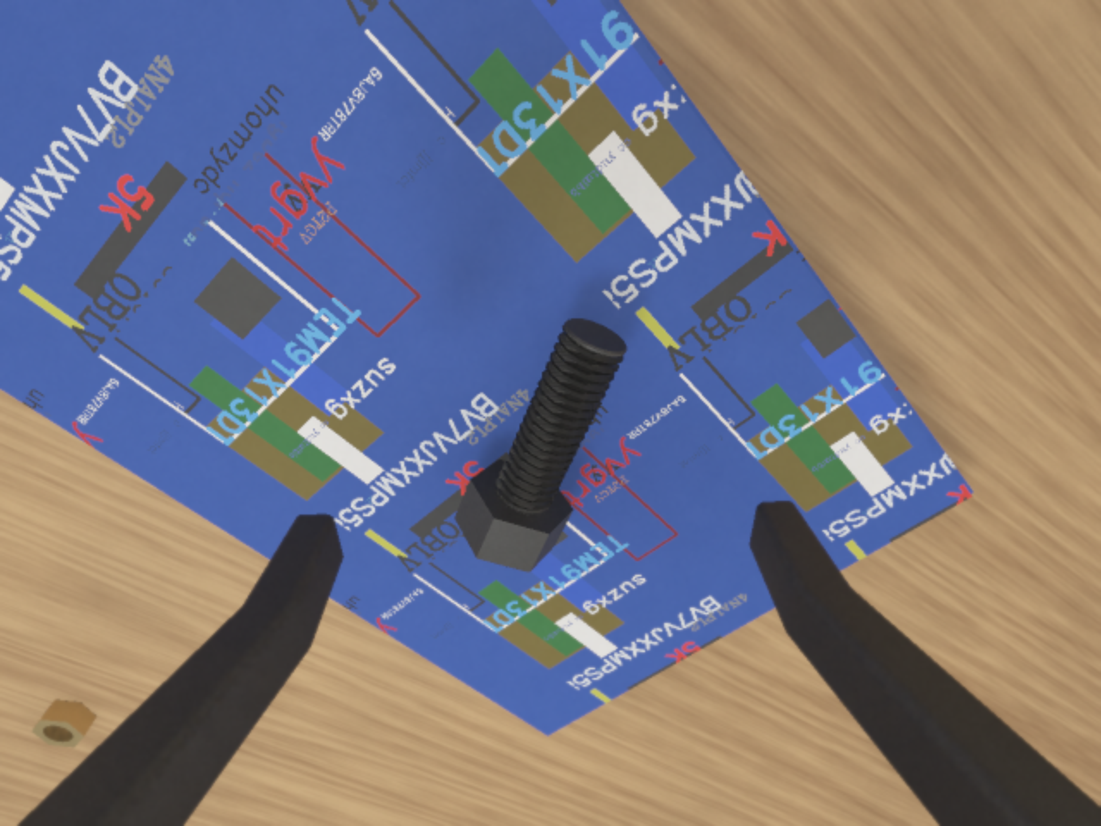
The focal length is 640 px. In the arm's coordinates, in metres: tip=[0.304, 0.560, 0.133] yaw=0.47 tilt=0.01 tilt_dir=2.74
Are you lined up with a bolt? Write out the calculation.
Bolt: at (541, 453)
Going straight down, the gripper lands at: (544, 413)
Gap right in the picture ≈ -0.001 m
Gap up in the picture ≈ -0.010 m
Picture right, in the arm's axes = (cos(yaw), sin(yaw)) = (cos(0.47), sin(0.47)) = (0.892, 0.453)
Picture up, in the arm's axes = (-sin(yaw), cos(yaw)) = (-0.453, 0.892)
Move = gap right × picture right + gap up × picture up = -0.001 × (0.892, 0.453) + (-0.010) × (-0.453, 0.892) = (0.004, -0.009) m
New position = tip + move = (0.304, 0.560) + (0.004, -0.009) = (0.308, 0.551) m
Length of the move = √(0.004² + (-0.009)²) = 0.010 m
Lined up (within 0.02 m)? 0.010 < 0.02, so yes
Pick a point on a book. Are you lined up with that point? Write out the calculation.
Book: at (412, 305)
Going straight down, the gripper lands at: (544, 413)
Gap right in the picture ≈ -0.031 m
Gap up in the picture ≈ 0.021 m
Picture right, in the arm's axes = (cos(yaw), sin(yaw)) = (cos(0.47), sin(0.47)) = (0.892, 0.453)
Picture up, in the arm's axes = (-sin(yaw), cos(yaw)) = (-0.453, 0.892)
Move = gap right × picture right + gap up × picture up = -0.031 × (0.892, 0.453) + 0.021 × (-0.453, 0.892) = (-0.037, 0.005) m
New position = tip + move = (0.304, 0.560) + (-0.037, 0.005) = (0.267, 0.565) m
Length of the move = √((-0.037)² + 0.005²) = 0.037 m
Lined up (within 0.02 m)? 0.037 ≥ 0.02, so no
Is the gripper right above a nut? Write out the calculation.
Nut: at (64, 723)
Going straight down, the gripper lands at: (544, 413)
Gap right in the picture ≈ -0.181 m
Gap up in the picture ≈ -0.139 m
Picture right, in the arm's axes = (cos(yaw), sin(yaw)) = (cos(0.47), sin(0.47)) = (0.892, 0.453)
Picture up, in the arm's axes = (-sin(yaw), cos(yaw)) = (-0.453, 0.892)
Move = gap right × picture right + gap up × picture up = -0.181 × (0.892, 0.453) + (-0.139) × (-0.453, 0.892) = (-0.098, -0.206) m
New position = tip + move = (0.304, 0.560) + (-0.098, -0.206) = (0.206, 0.354) m
Length of the move = √((-0.098)² + (-0.206)²) = 0.228 m
Lined up (within 0.02 m)? 0.228 ≥ 0.02, so no
